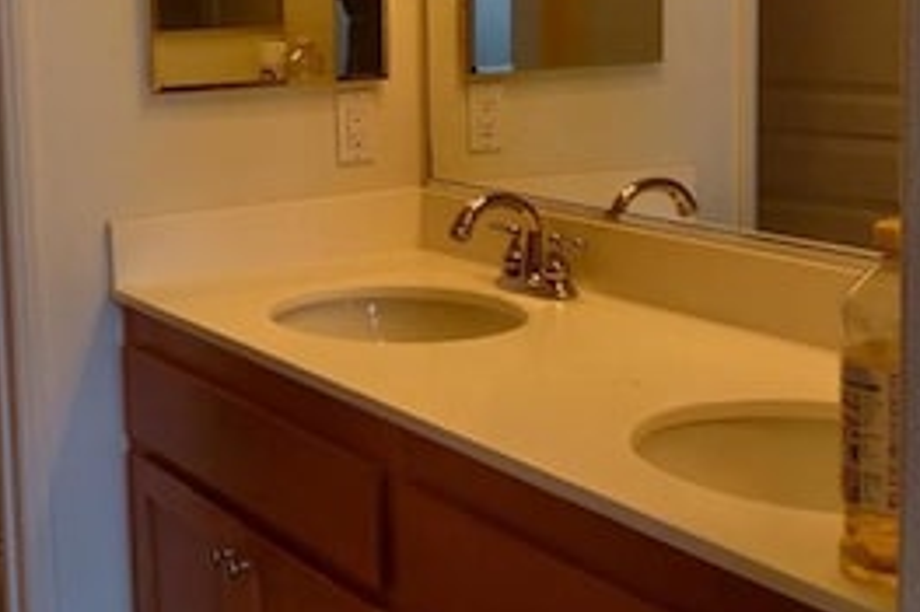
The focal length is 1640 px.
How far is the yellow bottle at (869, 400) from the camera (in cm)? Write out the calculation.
Edge pixels: (876, 222), (874, 580)
Physical span ≈ 25.7 cm
Apparent span = √((876 - 874)² + (580 - 222)²) = 358 px
Distance = focal length × physical span / apparent span = 1640 × 25.7 / 358 = 117.7 cm
